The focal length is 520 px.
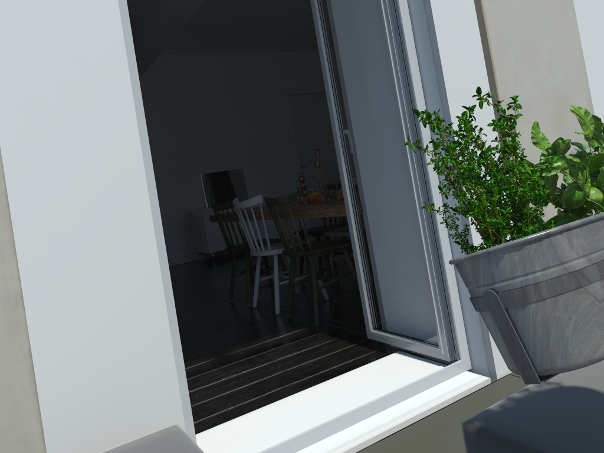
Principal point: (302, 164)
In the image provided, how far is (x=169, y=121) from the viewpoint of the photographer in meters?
7.61

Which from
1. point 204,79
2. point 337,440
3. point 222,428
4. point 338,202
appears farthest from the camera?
point 204,79

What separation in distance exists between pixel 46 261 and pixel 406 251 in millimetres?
14993

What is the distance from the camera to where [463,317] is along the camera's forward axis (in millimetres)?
2126

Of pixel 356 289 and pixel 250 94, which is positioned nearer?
pixel 356 289

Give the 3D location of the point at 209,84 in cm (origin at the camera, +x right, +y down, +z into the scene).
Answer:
(-142, -124, 799)

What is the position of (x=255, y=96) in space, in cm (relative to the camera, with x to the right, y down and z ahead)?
(-75, -110, 836)

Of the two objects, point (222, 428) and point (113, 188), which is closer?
point (113, 188)

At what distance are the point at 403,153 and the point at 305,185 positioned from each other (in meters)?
12.9

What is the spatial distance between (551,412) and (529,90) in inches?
58.9

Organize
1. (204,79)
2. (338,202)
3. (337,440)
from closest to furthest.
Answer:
(337,440)
(338,202)
(204,79)

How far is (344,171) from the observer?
2.61 m

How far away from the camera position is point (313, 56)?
29.6ft

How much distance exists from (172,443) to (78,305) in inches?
16.6

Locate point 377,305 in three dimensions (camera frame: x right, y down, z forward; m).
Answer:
(2.08, 3.90, 14.35)

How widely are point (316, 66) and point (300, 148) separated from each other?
4.85 ft

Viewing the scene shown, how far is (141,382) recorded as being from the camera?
4.47 feet

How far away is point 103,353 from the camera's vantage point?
1325mm

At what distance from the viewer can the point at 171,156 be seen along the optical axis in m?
7.57

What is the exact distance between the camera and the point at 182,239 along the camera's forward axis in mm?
7513

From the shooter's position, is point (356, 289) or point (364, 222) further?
point (364, 222)

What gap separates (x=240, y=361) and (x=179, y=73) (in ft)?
18.9

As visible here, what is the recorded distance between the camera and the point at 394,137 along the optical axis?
647 inches
